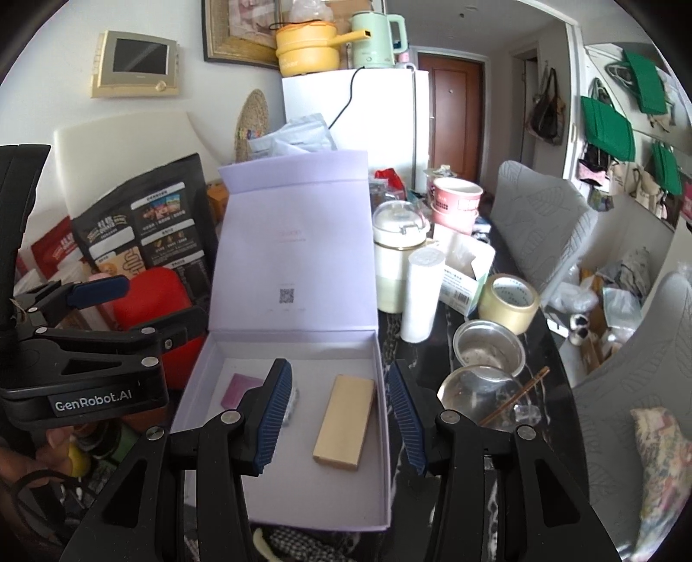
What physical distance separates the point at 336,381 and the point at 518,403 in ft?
0.622

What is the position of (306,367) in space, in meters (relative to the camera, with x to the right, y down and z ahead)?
(-0.044, 0.096, 0.343)

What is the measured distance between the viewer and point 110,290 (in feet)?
0.489

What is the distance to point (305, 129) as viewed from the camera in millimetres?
453

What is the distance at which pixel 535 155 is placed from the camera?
1.595 meters

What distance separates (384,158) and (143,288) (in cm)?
85.3

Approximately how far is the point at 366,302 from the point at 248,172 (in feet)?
0.851

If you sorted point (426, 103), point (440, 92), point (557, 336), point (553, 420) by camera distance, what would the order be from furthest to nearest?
point (440, 92), point (557, 336), point (426, 103), point (553, 420)

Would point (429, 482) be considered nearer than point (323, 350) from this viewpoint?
Yes

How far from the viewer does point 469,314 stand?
40.3 cm

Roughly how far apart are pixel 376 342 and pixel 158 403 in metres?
0.254

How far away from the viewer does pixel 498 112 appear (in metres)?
2.198

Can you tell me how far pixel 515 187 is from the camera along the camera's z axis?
0.592m

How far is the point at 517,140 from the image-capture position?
204.1 cm

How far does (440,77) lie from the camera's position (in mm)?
2428

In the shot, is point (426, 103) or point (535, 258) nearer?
point (535, 258)

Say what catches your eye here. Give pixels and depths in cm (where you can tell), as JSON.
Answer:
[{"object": "tape roll", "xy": [512, 307], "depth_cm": 33.8}, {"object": "gold rectangular box", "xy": [343, 422], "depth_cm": 24.4}, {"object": "white cylinder", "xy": [421, 294], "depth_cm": 31.8}, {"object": "open lilac gift box", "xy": [378, 382], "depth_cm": 27.7}, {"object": "small pink box", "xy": [242, 389]}, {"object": "steel bowl", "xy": [488, 348], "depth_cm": 32.5}]

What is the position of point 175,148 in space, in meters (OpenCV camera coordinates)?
(-0.365, -0.325, 0.444)
